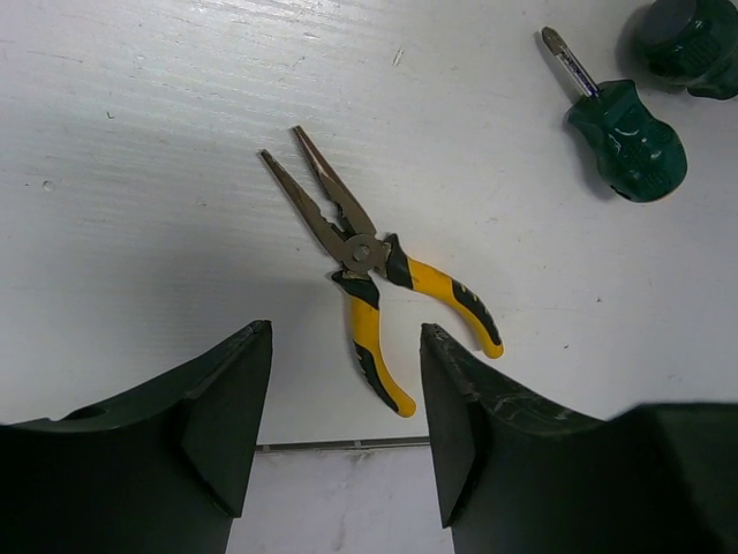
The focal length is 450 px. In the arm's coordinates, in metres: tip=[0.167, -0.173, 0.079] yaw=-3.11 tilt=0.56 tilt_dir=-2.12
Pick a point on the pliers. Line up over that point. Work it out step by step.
Pliers: at (354, 245)
Going straight down, the gripper lands at: (302, 260)
Gap right in the picture ≈ 0.021 m
Gap up in the picture ≈ 0.008 m
Picture right, in the arm's axes = (cos(yaw), sin(yaw)) = (cos(-3.11), sin(-3.11)) = (-1.000, -0.032)
Picture up, in the arm's axes = (-sin(yaw), cos(yaw)) = (0.032, -1.000)
Move = gap right × picture right + gap up × picture up = 0.021 × (-1.000, -0.032) + 0.008 × (0.032, -1.000) = (-0.021, -0.009) m
New position = tip + move = (0.167, -0.173) + (-0.021, -0.009) = (0.146, -0.182) m
Length of the move = √((-0.021)² + (-0.009)²) = 0.023 m
Lined up before the move (within 0.02 m)? 0.023 ≥ 0.02, so no
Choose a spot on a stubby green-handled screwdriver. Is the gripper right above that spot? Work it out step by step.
Stubby green-handled screwdriver: at (639, 150)
Going straight down, the gripper lands at: (302, 260)
Gap right in the picture ≈ 0.150 m
Gap up in the picture ≈ 0.047 m
Picture right, in the arm's axes = (cos(yaw), sin(yaw)) = (cos(-3.11), sin(-3.11)) = (-1.000, -0.032)
Picture up, in the arm's axes = (-sin(yaw), cos(yaw)) = (0.032, -1.000)
Move = gap right × picture right + gap up × picture up = 0.150 × (-1.000, -0.032) + 0.047 × (0.032, -1.000) = (-0.148, -0.052) m
New position = tip + move = (0.167, -0.173) + (-0.148, -0.052) = (0.019, -0.225) m
Length of the move = √((-0.148)² + (-0.052)²) = 0.157 m
Lined up (within 0.02 m)? 0.157 ≥ 0.02, so no
